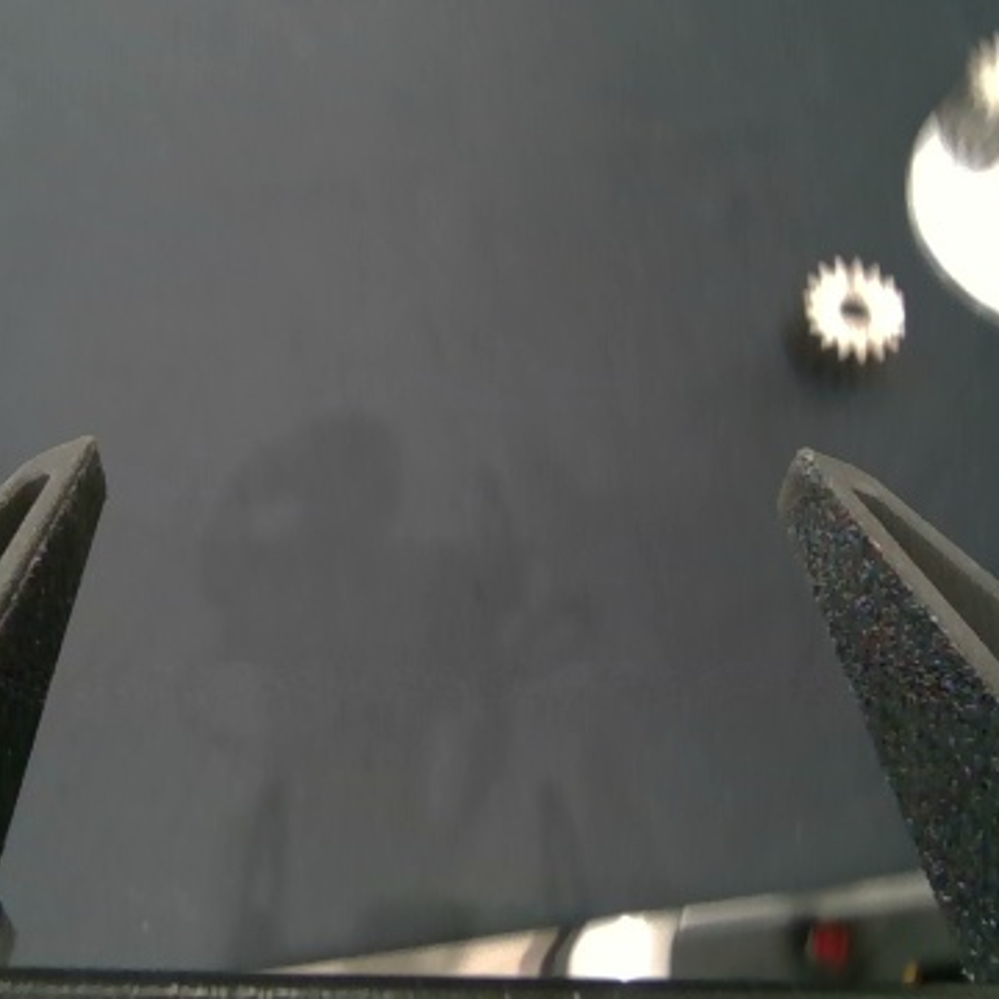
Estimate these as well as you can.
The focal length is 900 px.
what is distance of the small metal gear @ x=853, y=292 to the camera Around 38.9 centimetres.
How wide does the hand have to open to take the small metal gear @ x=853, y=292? Around 4.1 centimetres.
